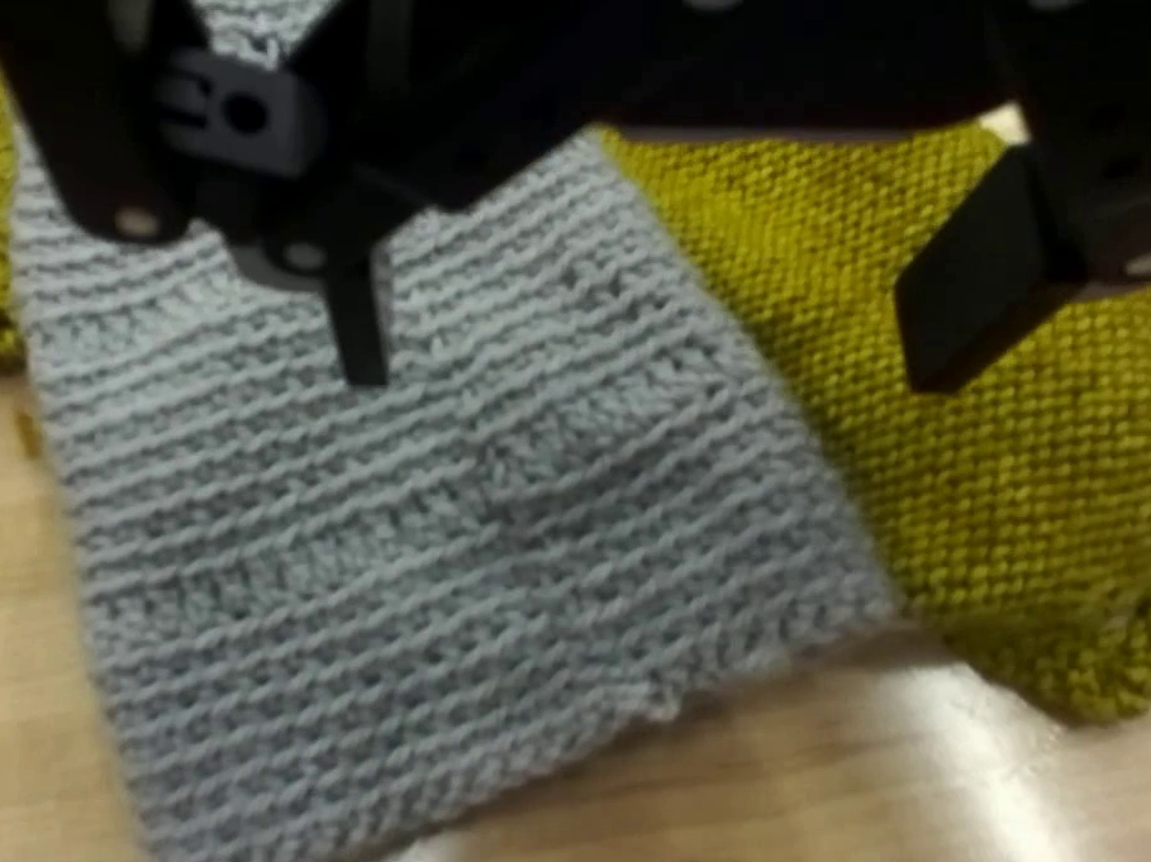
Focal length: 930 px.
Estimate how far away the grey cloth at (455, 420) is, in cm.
18.1
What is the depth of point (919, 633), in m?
0.177
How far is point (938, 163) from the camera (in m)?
0.189
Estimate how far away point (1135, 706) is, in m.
0.166
